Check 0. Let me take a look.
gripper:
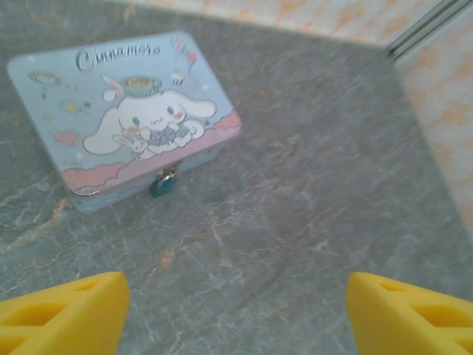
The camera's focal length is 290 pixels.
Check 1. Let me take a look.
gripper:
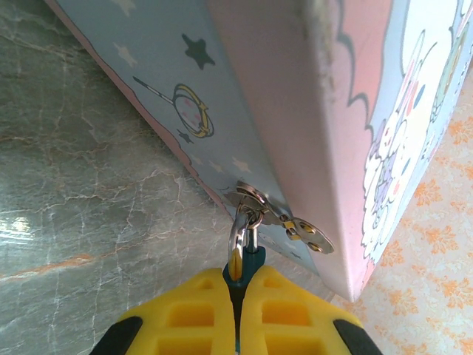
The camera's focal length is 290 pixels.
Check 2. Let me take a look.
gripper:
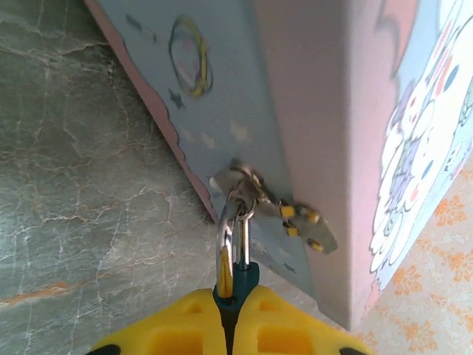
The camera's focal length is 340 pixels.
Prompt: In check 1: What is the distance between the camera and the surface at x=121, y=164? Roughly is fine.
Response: 12 centimeters.

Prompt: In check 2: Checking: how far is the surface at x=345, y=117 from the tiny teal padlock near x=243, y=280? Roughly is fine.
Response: 5 centimeters.

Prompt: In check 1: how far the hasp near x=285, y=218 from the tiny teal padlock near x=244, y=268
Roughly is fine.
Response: 2 centimeters.

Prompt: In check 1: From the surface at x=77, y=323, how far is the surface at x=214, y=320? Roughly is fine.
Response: 12 centimeters.

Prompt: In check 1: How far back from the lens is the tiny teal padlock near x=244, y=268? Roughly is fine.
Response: 9 centimeters.

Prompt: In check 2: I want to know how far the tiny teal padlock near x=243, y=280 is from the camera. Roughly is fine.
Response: 9 centimeters.

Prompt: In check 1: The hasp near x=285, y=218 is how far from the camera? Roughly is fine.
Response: 9 centimeters.

